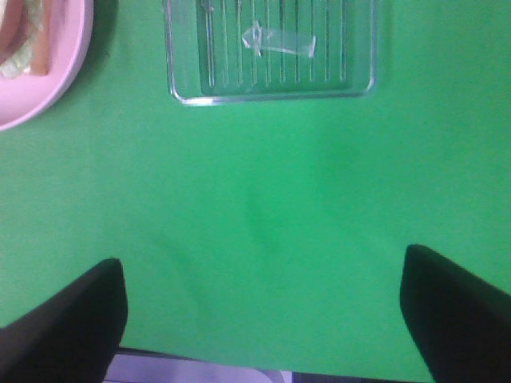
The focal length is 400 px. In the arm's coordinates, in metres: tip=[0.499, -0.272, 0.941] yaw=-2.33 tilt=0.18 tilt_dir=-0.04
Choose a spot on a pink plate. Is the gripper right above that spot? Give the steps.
Pink plate: at (27, 95)
Spot straight below the gripper: (279, 160)
Gap right in the picture ≈ -0.204 m
Gap up in the picture ≈ 0.045 m
Picture right, in the arm's axes = (cos(yaw), sin(yaw)) = (cos(-2.33), sin(-2.33)) = (-0.688, -0.725)
Picture up, in the arm's axes = (-sin(yaw), cos(yaw)) = (0.725, -0.688)
Move = gap right × picture right + gap up × picture up = -0.204 × (-0.688, -0.725) + 0.045 × (0.725, -0.688) = (0.173, 0.117) m
New position = tip + move = (0.499, -0.272) + (0.173, 0.117) = (0.672, -0.155) m
Distance to move = √(0.173² + 0.117²) = 0.209 m
Lined up (within 0.02 m)? 0.209 ≥ 0.02, so no
